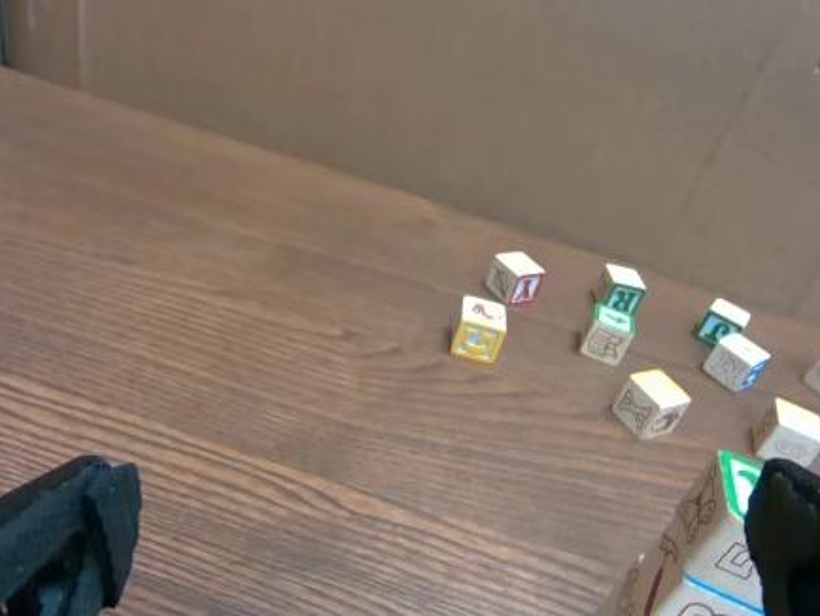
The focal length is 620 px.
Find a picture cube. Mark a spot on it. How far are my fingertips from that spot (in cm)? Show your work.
Where the fingertips would meet: pixel (414, 494), depth ≈ 9.5 cm
Picture cube: pixel (650, 407), depth ≈ 38.1 cm
Ahead = object depth − fingertip depth = 38.1 − 9.5 = 28.6 cm
Right of the fingertips ≈ 14.5 cm
Down from the fingertips ≈ 4.7 cm
Total distance = √(ahead² + right² + down²) = √(28.6² + 14.5² + 4.7²) = 32.4 cm
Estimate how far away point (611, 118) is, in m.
0.56
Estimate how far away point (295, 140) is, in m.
0.65
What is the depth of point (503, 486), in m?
0.33
